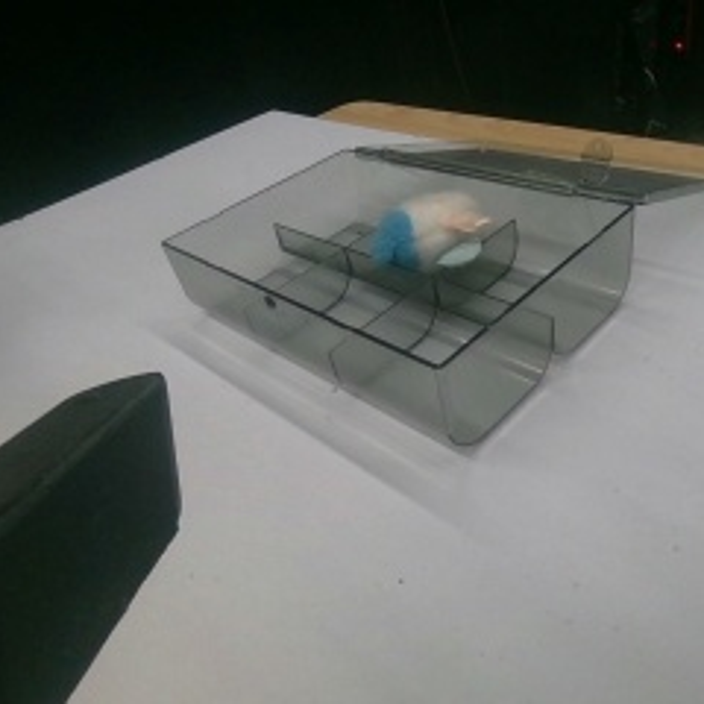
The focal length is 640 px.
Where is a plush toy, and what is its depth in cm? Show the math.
Pixel: (435, 221)
Edge pixels: (374, 246), (488, 217)
Size in the image = sqrt((488 - 374)^2 + (246 - 217)^2) = 118 px
Physical size ≈ 5.3 cm
Distance from the camera = focal length * physical size / size in the image = 640 * 5.3 / 118 = 28.7 cm
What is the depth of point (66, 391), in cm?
29.7
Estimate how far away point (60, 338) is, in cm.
33.9
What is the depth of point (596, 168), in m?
0.392
